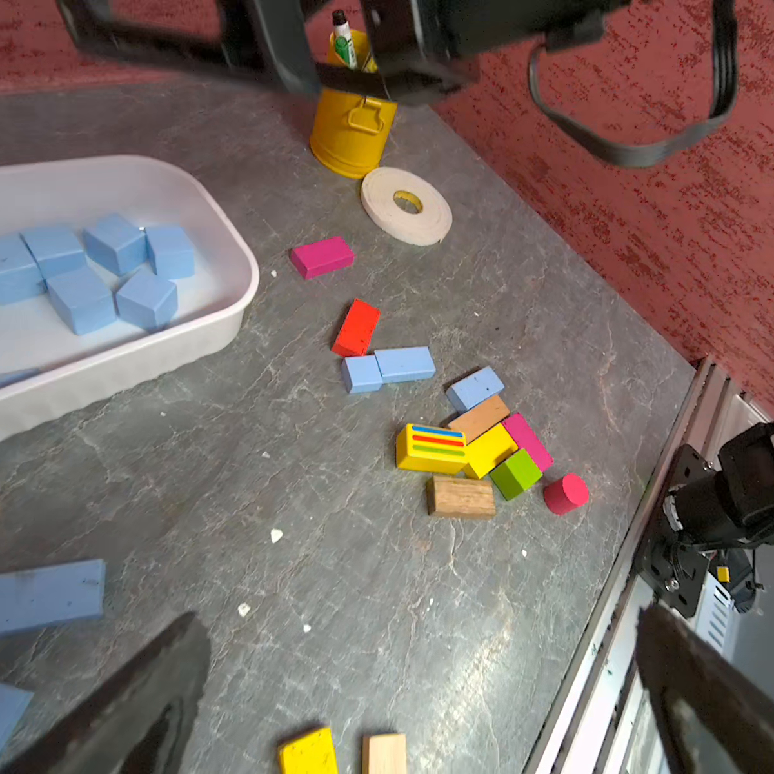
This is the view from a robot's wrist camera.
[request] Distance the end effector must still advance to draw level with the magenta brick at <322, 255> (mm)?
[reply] 398 millimeters forward.
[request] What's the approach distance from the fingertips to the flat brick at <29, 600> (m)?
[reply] 0.101 meters forward.
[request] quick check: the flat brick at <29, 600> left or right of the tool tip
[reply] Hmm, left.
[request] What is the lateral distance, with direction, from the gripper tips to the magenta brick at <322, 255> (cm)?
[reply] Around 10.4 centimeters left.
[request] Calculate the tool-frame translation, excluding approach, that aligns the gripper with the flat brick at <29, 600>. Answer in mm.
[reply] You'd move 217 millimeters left and 120 millimeters down.
